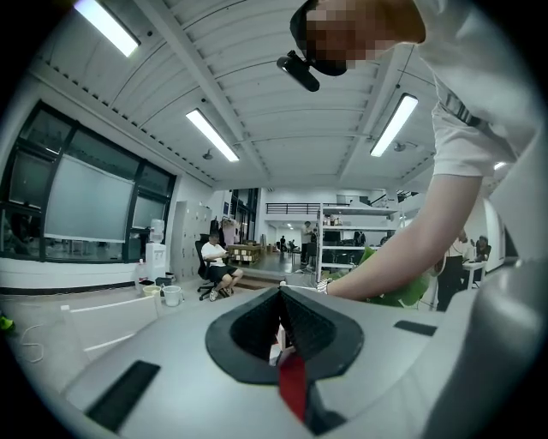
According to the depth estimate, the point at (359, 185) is 9.9 feet from the camera.
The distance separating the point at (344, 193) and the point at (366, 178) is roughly 7.6 feet.
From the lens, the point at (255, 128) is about 6.1 feet away.
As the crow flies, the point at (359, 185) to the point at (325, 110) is 7.6 feet.
